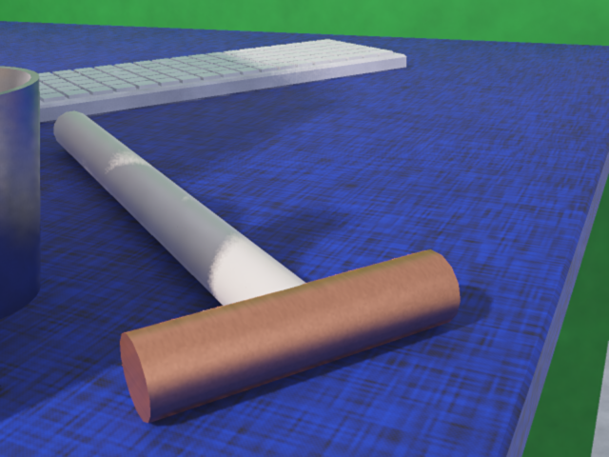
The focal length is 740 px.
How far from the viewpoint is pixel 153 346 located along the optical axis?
0.21 m

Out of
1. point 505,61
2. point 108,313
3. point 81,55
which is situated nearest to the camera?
point 108,313

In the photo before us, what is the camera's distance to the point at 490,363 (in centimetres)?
24.1

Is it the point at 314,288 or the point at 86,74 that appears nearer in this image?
the point at 314,288

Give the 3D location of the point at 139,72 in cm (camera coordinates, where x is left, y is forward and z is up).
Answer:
(14.5, 65.3, 13.7)

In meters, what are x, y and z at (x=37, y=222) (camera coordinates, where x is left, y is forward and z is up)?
(0.102, 0.285, 0.002)

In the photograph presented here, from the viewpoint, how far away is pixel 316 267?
0.31 metres

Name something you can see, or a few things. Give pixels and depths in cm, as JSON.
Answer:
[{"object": "keyboard", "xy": [206, 76], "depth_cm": 62.7}]

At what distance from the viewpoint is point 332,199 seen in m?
0.39

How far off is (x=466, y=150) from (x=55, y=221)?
0.25 m

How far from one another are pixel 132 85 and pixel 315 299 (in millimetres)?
418

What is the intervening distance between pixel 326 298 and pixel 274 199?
0.539ft

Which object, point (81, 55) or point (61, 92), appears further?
point (81, 55)

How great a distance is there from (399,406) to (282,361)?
3.7cm

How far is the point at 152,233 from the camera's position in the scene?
0.33 meters

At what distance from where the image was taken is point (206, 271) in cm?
27.2

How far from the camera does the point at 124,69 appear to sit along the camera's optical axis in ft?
2.21

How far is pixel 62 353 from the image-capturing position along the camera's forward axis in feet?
0.83
